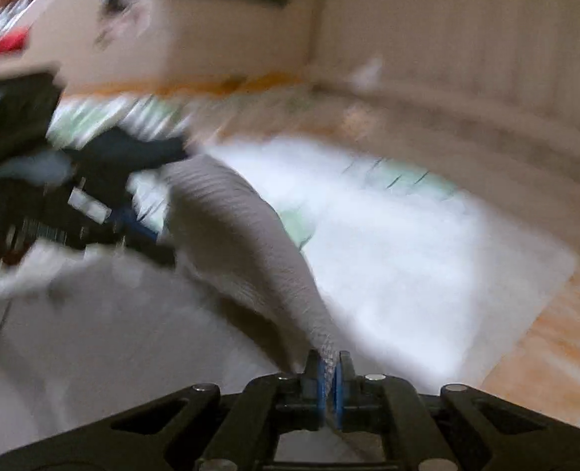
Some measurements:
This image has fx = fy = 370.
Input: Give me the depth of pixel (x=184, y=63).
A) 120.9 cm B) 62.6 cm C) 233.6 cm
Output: A
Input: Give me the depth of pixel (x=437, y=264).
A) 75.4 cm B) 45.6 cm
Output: B
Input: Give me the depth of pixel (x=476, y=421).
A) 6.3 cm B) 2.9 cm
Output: A
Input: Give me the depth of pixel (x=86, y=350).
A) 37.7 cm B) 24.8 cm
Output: B
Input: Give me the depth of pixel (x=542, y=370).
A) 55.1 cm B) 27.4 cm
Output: B
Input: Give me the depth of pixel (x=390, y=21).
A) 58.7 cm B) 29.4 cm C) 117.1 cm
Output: C
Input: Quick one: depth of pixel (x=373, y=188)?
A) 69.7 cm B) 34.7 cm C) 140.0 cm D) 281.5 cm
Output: A
